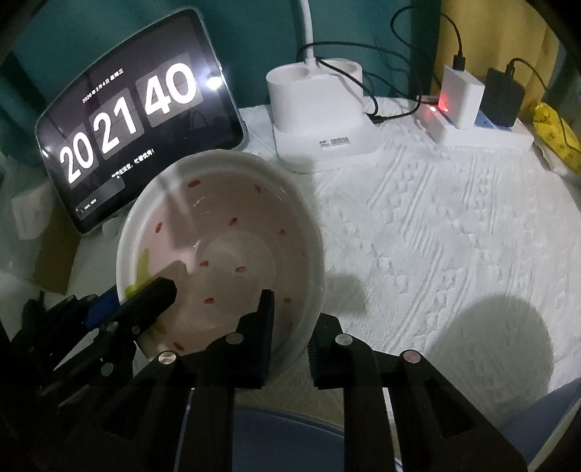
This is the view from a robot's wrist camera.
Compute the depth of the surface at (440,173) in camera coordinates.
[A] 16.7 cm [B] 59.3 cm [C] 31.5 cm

[A] 16.7 cm

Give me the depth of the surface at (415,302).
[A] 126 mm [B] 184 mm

[A] 126 mm

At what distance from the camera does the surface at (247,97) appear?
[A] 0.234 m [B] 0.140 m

[A] 0.234 m

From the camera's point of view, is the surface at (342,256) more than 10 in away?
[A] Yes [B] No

[B] No

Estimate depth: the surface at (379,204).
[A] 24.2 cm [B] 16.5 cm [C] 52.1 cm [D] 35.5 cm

[B] 16.5 cm

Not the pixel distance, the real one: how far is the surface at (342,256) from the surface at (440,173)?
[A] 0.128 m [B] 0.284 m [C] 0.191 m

[A] 0.128 m

